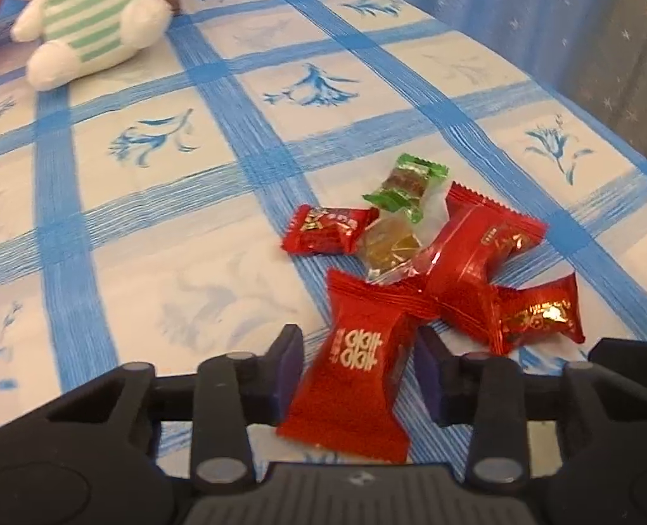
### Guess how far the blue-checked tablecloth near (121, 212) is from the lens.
The camera is 22.7 cm from the blue-checked tablecloth near (121, 212).

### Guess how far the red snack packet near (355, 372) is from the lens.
The camera is 15.8 cm from the red snack packet near (355, 372).

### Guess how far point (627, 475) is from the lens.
The camera is 5.3 cm from point (627, 475).

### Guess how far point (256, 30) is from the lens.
The camera is 35.2 cm from point (256, 30).

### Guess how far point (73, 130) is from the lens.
The camera is 26.7 cm from point (73, 130).

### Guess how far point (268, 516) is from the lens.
The camera is 5.5 cm from point (268, 516).

